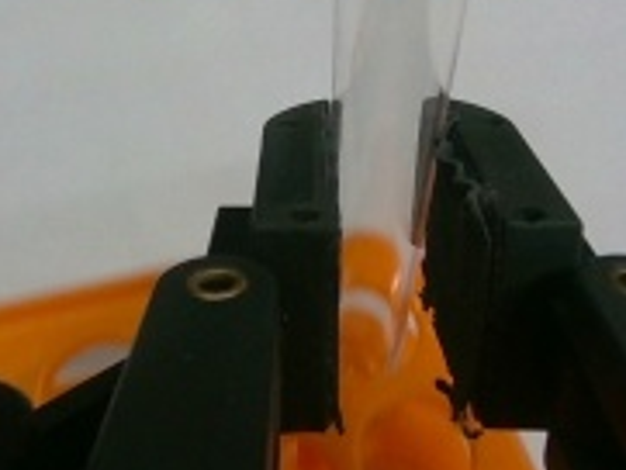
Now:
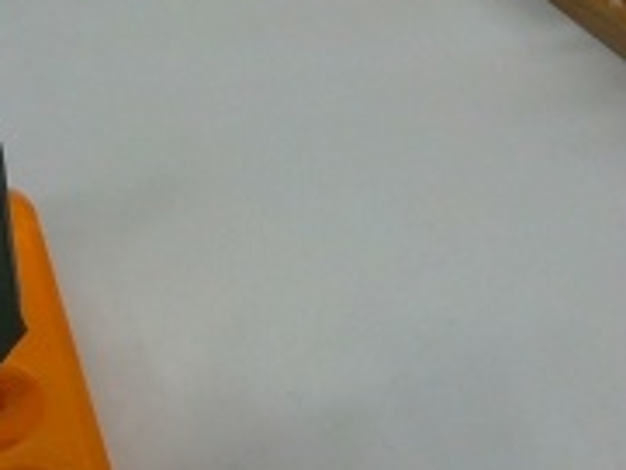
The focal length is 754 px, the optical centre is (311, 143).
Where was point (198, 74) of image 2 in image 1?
[517, 28]
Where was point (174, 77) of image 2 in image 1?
[490, 34]
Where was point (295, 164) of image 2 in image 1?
out of view
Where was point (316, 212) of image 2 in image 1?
out of view
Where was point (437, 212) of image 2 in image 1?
out of view
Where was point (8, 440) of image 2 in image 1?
out of view
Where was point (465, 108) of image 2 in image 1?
out of view
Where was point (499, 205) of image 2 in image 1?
out of view
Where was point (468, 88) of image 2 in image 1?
out of view
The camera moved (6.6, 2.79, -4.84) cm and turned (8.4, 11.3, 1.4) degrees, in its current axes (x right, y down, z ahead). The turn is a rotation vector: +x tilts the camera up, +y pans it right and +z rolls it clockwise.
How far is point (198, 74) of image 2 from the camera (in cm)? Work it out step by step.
Same point in image 1: (517, 28)
Lens distortion: small
With the camera's turn undone = (517, 28) rotated by (-8.4, -11.3, -1.4) degrees = (360, 139)
Disparity in x = 360 - 198 = 162 px
Pixels from centre = 360 - 311 = 49 px
Depth = (focal length * move right - pixels from centre * move ahead) / disparity = (754 * 6.6 - 49 * (-4.84)) / 162 = (4976.4 - (-237.16)) / 162 = 5213.56 / 162 = 32.2 cm
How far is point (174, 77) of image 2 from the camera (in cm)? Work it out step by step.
Same point in image 1: (490, 34)
Lens distortion: small
With the camera's turn undone = (490, 34) rotated by (-8.4, -11.3, -1.4) degrees = (336, 145)
Disparity in x = 336 - 174 = 162 px
Pixels from centre = 336 - 311 = 25 px
Depth = (focal length * move right - pixels from centre * move ahead) / disparity = (754 * 6.6 - 25 * (-4.84)) / 162 = (4976.4 - (-121)) / 162 = 5097.4 / 162 = 31.5 cm
